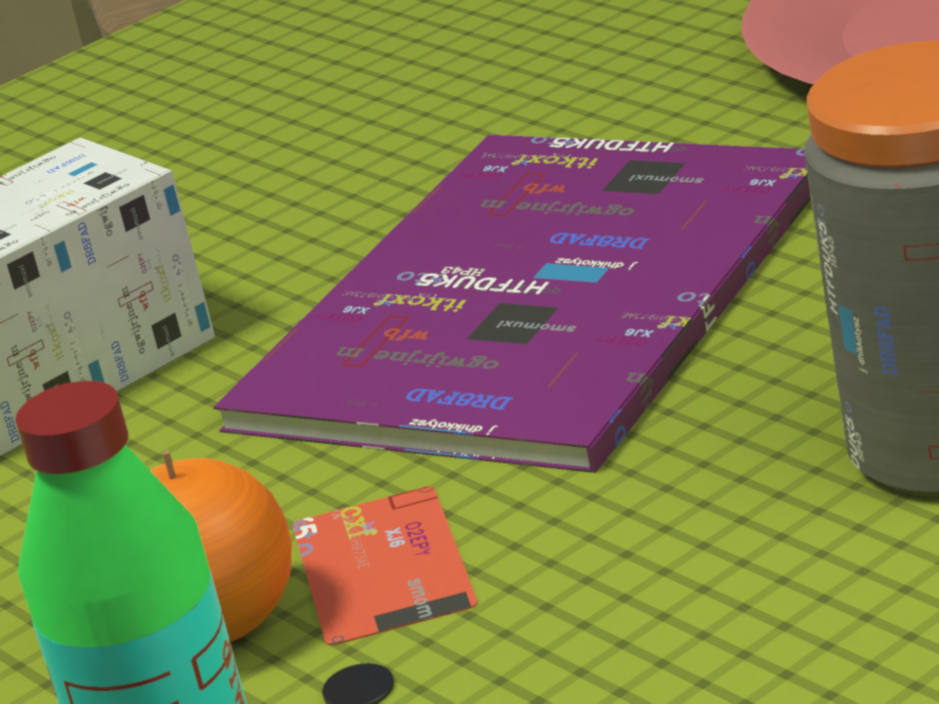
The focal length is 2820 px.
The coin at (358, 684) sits ninety-four centimetres from the camera.
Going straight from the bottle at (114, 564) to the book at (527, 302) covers thirty-six centimetres.
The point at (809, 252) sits one hundred fifteen centimetres from the camera.
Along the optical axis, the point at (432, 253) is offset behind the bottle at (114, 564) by thirty-eight centimetres.
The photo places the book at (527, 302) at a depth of one hundred thirteen centimetres.
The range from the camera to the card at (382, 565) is one hundred centimetres.
